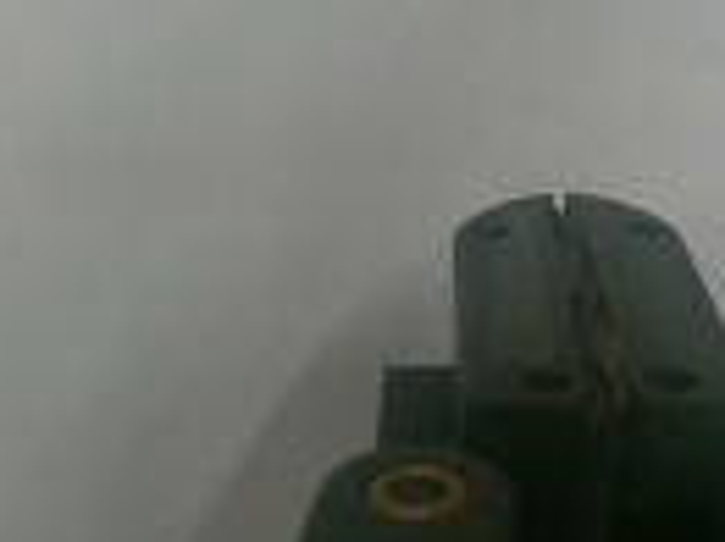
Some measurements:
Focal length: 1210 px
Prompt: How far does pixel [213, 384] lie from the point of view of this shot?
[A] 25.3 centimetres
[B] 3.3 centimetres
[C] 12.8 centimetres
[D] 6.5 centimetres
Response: [C] 12.8 centimetres

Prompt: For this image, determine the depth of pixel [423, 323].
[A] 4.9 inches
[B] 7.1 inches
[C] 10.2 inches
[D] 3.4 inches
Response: [A] 4.9 inches

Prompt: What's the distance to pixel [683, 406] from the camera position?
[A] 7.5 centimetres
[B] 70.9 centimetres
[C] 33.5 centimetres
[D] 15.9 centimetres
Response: [A] 7.5 centimetres

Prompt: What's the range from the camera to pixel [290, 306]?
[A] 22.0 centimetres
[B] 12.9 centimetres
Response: [B] 12.9 centimetres

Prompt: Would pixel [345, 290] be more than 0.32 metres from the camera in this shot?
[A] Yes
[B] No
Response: [B] No

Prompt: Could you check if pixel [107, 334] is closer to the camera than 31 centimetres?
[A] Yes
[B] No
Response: [A] Yes

